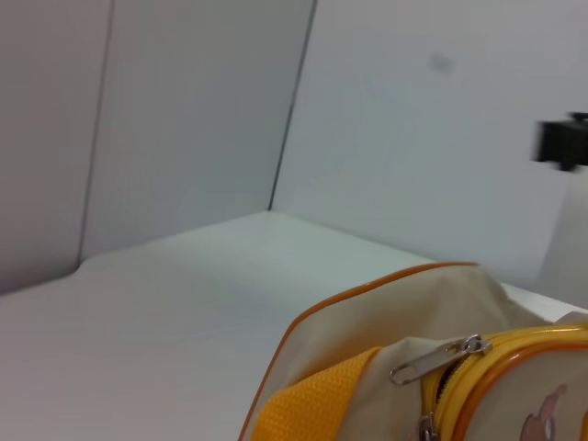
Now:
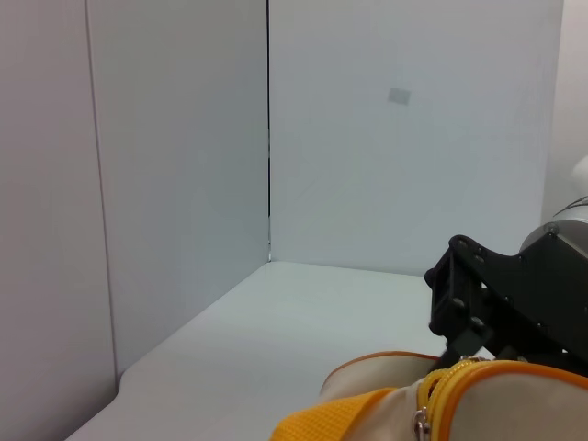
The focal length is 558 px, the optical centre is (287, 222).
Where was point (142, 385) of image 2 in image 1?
[102, 274]
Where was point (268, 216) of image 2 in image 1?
[277, 164]
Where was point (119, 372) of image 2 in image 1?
[83, 256]
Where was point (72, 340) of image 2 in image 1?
[37, 202]
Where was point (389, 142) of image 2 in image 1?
[416, 110]
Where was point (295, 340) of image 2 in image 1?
[271, 275]
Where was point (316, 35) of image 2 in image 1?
out of view
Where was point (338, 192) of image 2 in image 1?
[353, 153]
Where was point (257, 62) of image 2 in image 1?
out of view
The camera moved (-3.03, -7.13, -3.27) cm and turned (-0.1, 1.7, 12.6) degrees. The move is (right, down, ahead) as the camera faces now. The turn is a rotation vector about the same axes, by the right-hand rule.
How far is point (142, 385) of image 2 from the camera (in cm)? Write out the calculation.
Match in image 1: (102, 274)
Lens distortion: small
With the camera's turn undone = (102, 274) rotated by (0.1, -1.7, -12.6) degrees = (100, 315)
Shift in y = 315 − 385 = -70 px
Pixels from centre = 315 − 222 = 93 px
Depth = (focal length × move down − pixels from centre × move ahead) ÷ shift = (558 × (-7.13) − 93 × (-3.27)) ÷ (-70) = (-3978.54 − (-304.11)) ÷ (-70) = -3674.43 ÷ (-70) = 52.5 cm
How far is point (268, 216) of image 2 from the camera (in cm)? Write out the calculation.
Match in image 1: (277, 164)
Lens distortion: small
With the camera's turn undone = (277, 164) rotated by (0.1, -1.7, -12.6) degrees = (248, 168)
Shift in y = 168 − 216 = -48 px
Pixels from centre = 168 − 222 = -54 px
Depth = (focal length × move down − pixels from centre × move ahead) ÷ shift = (558 × (-7.13) − (-54) × (-3.27)) ÷ (-48) = (-3978.54 − 176.58) ÷ (-48) = -4155.12 ÷ (-48) = 86.6 cm
